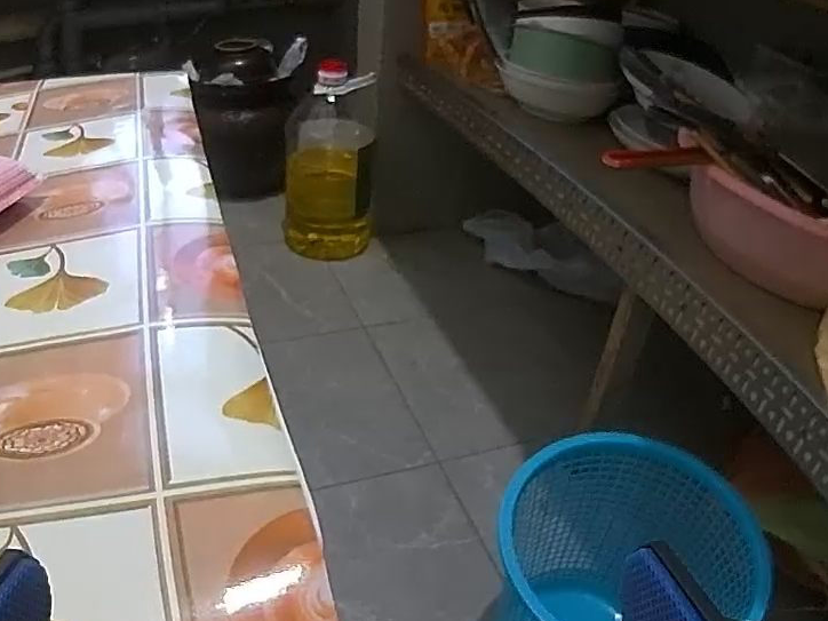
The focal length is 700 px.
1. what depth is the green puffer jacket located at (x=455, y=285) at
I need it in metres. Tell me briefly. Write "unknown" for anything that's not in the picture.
unknown
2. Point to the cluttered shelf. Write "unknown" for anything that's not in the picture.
(x=722, y=320)
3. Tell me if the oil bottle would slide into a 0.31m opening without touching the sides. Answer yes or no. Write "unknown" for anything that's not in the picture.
Yes
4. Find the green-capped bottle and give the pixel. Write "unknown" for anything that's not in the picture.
unknown
